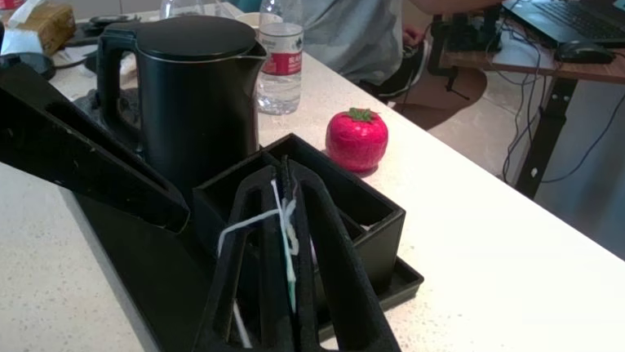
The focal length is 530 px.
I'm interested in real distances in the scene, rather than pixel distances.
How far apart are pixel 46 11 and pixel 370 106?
62.2 centimetres

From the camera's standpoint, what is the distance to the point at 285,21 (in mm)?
744

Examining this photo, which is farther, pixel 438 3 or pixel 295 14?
pixel 438 3

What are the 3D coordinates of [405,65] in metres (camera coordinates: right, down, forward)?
(0.240, -0.293, 1.469)

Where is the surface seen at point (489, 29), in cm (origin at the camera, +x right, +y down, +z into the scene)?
(38.2, -32.1, 124.3)

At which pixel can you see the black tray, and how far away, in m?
[170,274], 0.487 m

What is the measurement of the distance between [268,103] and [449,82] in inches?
28.39

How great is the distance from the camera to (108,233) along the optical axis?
0.529 meters

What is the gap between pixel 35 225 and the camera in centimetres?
53.7

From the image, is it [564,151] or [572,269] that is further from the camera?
[564,151]

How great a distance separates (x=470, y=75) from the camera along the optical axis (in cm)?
144.5

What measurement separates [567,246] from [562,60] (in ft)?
2.395

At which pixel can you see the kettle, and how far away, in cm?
[194,94], 48.7 cm

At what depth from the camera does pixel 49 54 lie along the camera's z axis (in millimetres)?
922

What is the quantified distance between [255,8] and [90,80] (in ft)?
1.887

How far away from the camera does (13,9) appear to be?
969 millimetres

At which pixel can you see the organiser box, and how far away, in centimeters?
[378,244], 44.6 centimeters

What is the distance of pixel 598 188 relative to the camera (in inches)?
67.68

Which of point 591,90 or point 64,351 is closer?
point 64,351

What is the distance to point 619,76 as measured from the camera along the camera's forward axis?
112.3 centimetres
